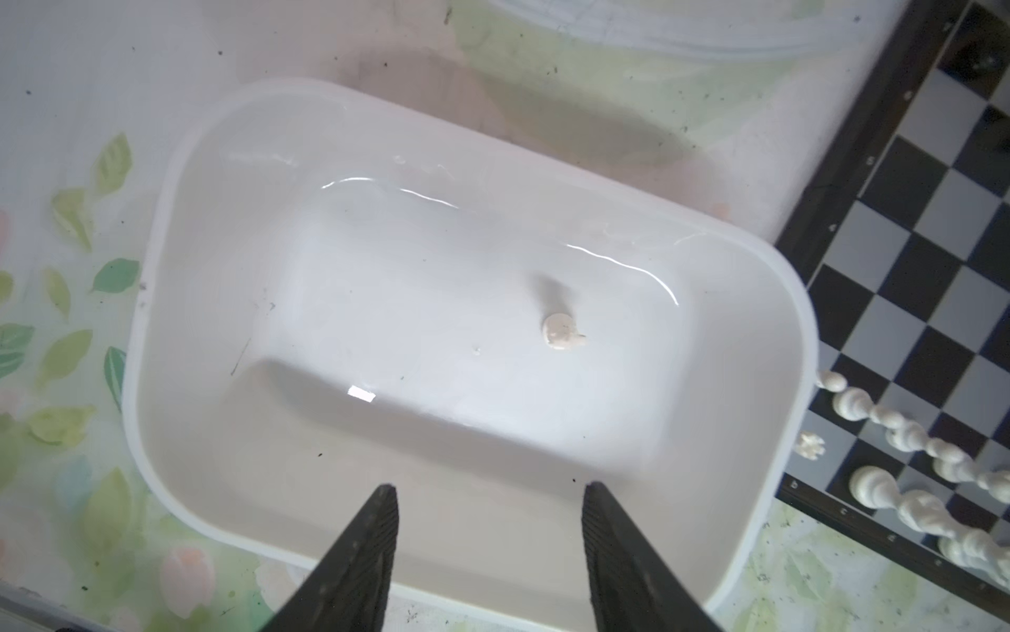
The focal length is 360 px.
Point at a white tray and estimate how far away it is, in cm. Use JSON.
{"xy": [370, 246], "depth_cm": 18.7}
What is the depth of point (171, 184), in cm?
12.3
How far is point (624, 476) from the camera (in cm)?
20.2
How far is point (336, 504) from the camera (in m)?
0.164
